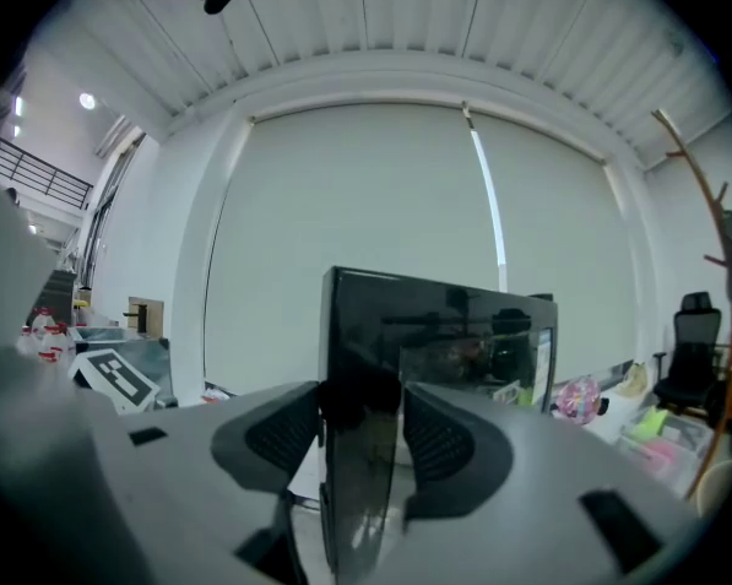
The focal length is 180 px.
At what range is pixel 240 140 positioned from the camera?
1055 mm

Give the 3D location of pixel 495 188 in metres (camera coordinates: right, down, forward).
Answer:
(0.780, -0.620, 0.889)

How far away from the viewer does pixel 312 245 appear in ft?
3.075

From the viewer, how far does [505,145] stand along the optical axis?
2.994 feet

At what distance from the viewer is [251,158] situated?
1.053 meters

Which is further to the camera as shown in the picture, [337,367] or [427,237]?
[427,237]

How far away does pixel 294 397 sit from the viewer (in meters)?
0.076

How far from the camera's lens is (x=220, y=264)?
3.231ft

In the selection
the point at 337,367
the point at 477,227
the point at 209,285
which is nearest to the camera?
the point at 337,367

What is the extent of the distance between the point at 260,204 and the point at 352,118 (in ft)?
2.918

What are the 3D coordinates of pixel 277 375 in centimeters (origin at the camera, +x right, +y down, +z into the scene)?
(-47.0, 44.8, 88.7)

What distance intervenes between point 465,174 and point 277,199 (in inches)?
44.78

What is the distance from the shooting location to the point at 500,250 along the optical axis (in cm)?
85.5

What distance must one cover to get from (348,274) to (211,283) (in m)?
1.321

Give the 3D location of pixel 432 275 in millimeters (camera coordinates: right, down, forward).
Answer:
(323, -83, 873)

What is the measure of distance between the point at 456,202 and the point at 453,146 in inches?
17.65

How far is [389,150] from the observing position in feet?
3.161

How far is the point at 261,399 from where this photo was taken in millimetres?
67

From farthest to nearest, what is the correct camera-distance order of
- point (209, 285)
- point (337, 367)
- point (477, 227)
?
point (209, 285)
point (477, 227)
point (337, 367)

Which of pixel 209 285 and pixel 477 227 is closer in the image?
pixel 477 227

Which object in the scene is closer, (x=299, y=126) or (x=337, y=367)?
(x=337, y=367)

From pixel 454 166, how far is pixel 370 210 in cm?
59.9

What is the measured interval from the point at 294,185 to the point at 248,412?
122.7 centimetres
